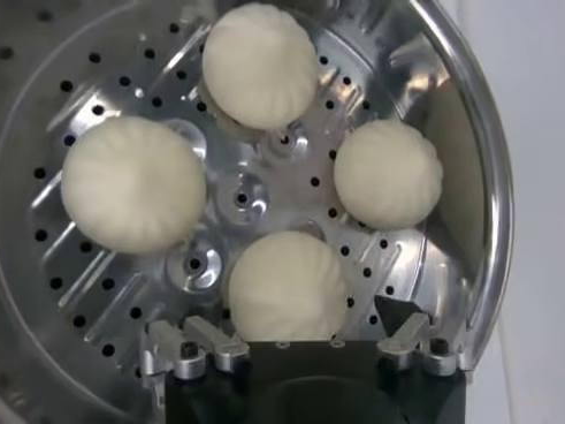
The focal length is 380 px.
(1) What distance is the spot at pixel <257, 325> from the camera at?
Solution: 9.0 inches.
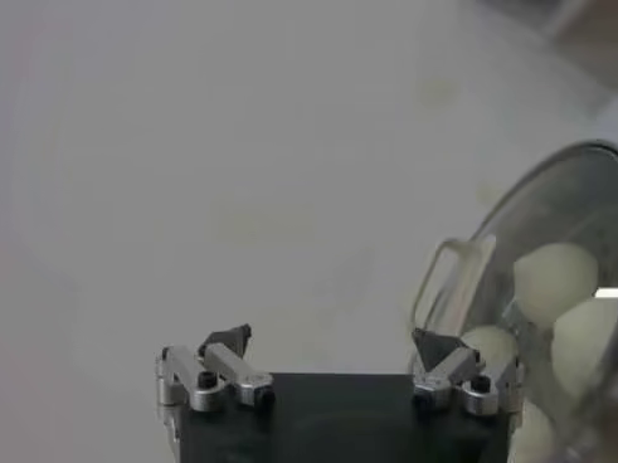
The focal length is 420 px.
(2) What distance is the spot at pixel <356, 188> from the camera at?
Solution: 28.2 inches.
